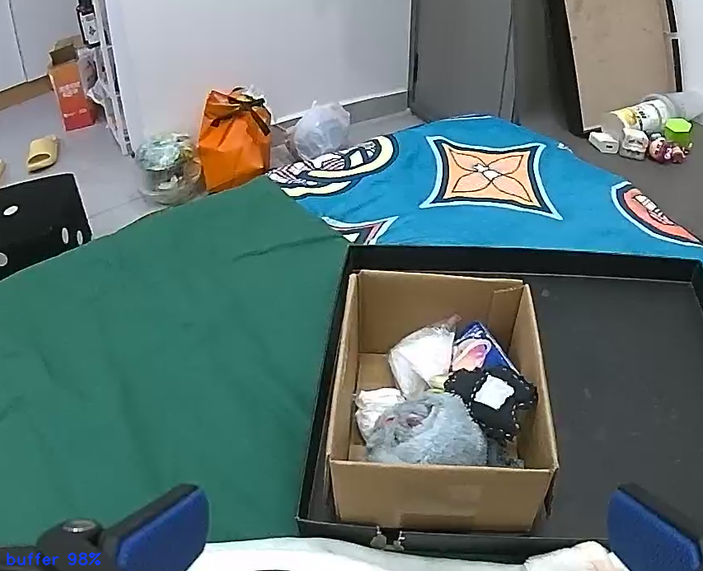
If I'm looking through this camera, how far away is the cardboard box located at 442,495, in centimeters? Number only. 37.7
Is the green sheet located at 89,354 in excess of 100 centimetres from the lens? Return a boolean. false
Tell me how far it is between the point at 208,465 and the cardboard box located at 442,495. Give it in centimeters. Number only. 21.6
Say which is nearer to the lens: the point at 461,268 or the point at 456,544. point at 456,544
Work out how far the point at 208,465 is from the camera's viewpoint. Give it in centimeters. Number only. 49.3
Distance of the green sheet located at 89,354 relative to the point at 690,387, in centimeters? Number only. 60.9
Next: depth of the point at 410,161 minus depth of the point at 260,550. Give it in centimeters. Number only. 47.0
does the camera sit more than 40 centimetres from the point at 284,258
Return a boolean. true
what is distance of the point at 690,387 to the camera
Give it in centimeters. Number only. 51.9
